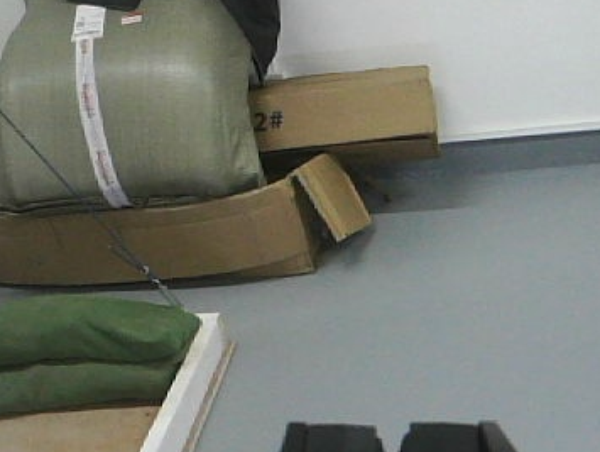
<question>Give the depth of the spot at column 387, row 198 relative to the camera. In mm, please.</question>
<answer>roughly 2429 millimeters</answer>
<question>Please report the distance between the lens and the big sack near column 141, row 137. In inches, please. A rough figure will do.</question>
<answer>roughly 77 inches</answer>
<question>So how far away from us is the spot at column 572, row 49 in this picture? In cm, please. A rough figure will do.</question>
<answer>roughly 227 centimeters</answer>
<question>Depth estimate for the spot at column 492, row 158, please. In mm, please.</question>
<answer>roughly 2440 millimeters</answer>
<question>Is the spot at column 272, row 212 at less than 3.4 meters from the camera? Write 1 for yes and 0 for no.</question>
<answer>1</answer>
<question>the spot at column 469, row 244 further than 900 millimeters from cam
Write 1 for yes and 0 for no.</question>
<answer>1</answer>
